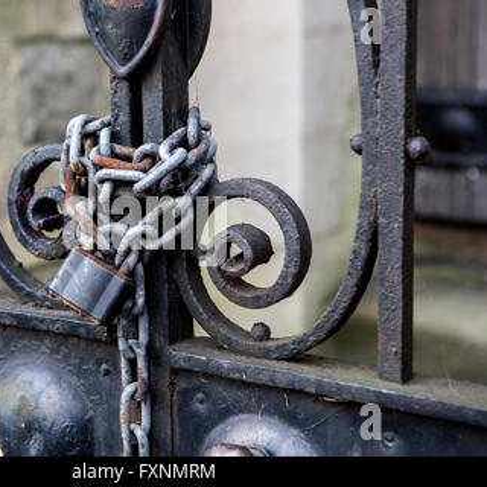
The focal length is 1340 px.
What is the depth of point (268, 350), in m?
1.132
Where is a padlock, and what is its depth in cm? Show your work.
Location: (92, 286)
Edge pixels: (60, 270), (124, 302)
Size in the image = √((124 − 60)² + (302 − 270)²) = 72 px
Actual size ≈ 6.0 cm
Distance = focal length × actual size / size in the image = 1340 × 6.0 / 72 = 111.7 cm
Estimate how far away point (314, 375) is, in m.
1.109
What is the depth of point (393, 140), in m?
1.052
